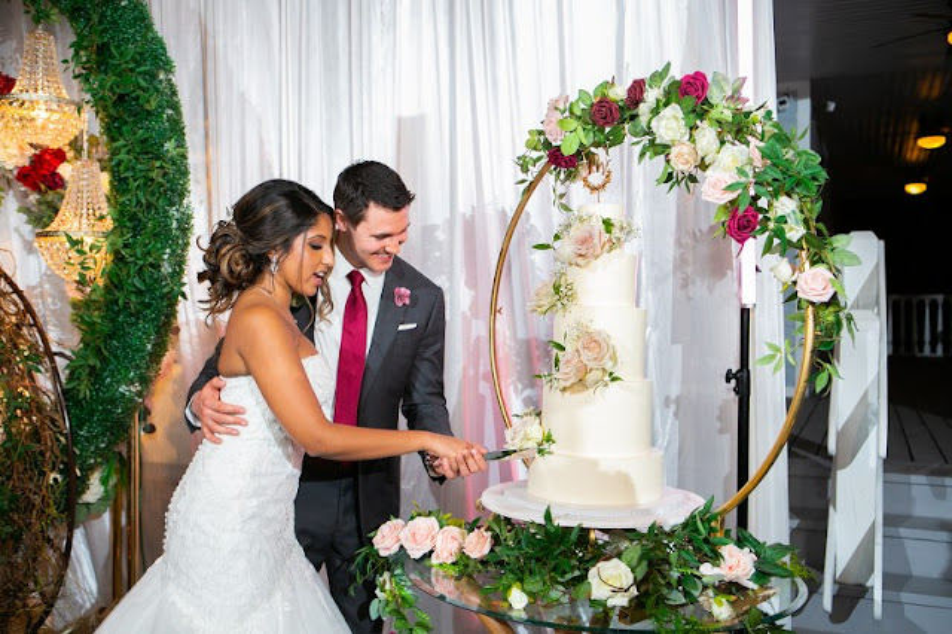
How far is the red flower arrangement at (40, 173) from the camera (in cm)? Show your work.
Edge pixels: (15, 177), (63, 177)
Physical span ~ 22.7 cm
Apparent span = 63 - 15 = 48 px
Focal length ~ 980 px
Distance = focal length * physical span / apparent span = 980 * 22.7 / 48 = 463.5 cm
